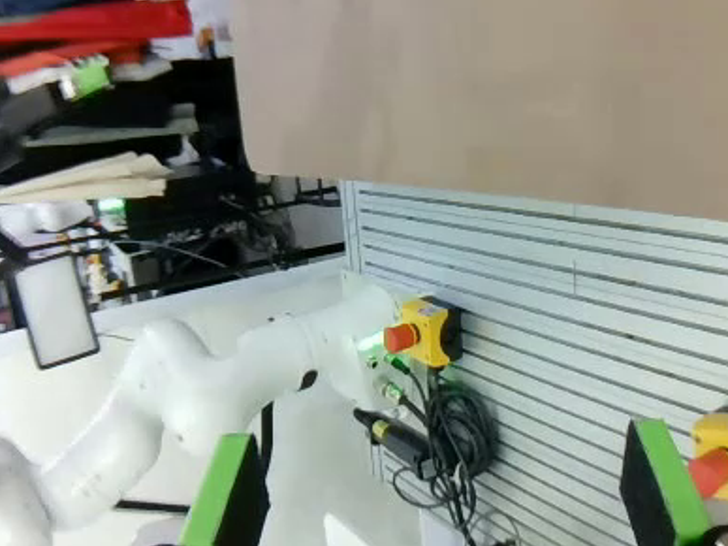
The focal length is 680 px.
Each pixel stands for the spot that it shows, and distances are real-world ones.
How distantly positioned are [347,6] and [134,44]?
4.848ft

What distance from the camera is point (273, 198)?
325.6 centimetres

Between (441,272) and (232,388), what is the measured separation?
0.334 meters

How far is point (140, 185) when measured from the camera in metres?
1.999

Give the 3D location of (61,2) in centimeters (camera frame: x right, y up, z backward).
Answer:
(-94.3, 80.8, -183.5)

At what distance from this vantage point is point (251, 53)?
1.033 metres

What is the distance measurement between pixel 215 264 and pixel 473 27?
301.5cm

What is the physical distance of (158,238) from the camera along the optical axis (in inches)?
120.13

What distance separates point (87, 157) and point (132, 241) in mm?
1050

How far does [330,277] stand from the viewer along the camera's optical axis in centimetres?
139.9

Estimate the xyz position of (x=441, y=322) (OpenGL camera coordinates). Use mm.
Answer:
(104, -68, -925)

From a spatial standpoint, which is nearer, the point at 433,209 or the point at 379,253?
the point at 433,209

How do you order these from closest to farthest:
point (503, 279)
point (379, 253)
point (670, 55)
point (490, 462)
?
point (670, 55) < point (503, 279) < point (490, 462) < point (379, 253)

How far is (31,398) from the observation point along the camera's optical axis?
1.171 meters

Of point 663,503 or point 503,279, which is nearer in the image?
point 663,503

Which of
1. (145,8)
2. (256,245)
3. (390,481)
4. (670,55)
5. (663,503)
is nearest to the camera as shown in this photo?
(663,503)

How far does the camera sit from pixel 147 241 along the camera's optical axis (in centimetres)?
308.0

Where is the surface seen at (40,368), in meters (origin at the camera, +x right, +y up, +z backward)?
(-0.586, -0.173, -1.133)

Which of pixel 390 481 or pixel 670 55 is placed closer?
pixel 670 55

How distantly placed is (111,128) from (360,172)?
1.392 m

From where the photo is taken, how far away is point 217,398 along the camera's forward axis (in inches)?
34.77

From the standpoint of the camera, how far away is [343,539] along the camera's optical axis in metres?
1.246

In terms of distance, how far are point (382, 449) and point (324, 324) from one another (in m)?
0.324
